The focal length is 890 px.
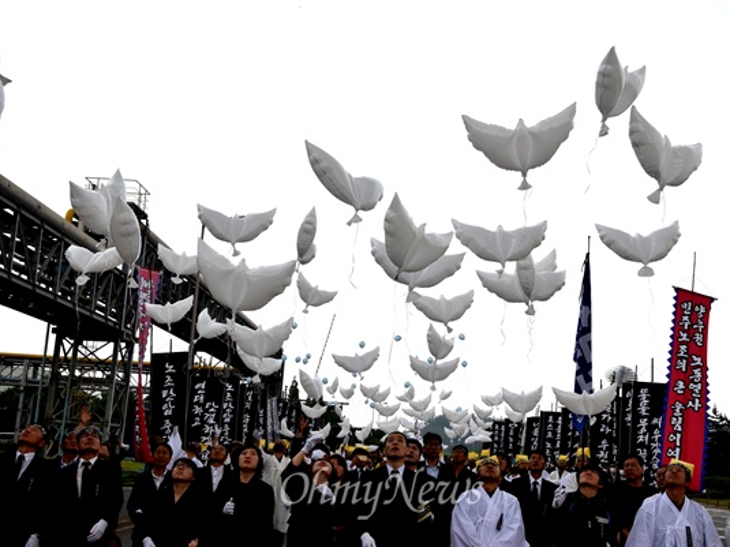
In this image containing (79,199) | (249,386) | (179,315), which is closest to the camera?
(79,199)

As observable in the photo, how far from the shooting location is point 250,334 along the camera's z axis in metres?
13.9

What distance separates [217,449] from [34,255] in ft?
41.9

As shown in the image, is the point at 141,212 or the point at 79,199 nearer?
the point at 79,199

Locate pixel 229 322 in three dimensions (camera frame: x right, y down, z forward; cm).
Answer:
(-183, 67, 1207)

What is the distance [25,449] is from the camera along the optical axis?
23.8 feet

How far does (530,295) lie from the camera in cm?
1195

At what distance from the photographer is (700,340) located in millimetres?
13272

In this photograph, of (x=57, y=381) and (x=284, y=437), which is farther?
(x=57, y=381)

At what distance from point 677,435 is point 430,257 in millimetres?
5751

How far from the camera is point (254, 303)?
1111 cm

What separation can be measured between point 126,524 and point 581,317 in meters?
8.38

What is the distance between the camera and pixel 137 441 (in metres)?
16.8

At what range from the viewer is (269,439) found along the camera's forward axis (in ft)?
59.9

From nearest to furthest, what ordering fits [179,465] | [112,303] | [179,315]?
[179,465] → [179,315] → [112,303]

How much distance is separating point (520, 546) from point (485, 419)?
35549mm

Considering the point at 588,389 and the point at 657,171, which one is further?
the point at 588,389

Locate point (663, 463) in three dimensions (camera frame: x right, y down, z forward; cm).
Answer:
(444, 282, 1308)

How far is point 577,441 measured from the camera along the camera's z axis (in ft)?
79.6

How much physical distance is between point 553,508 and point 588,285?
16.5 feet

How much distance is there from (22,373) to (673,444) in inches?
2306

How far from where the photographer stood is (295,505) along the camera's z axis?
7798mm

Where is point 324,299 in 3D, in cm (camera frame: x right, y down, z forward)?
(-70, 44, 1510)
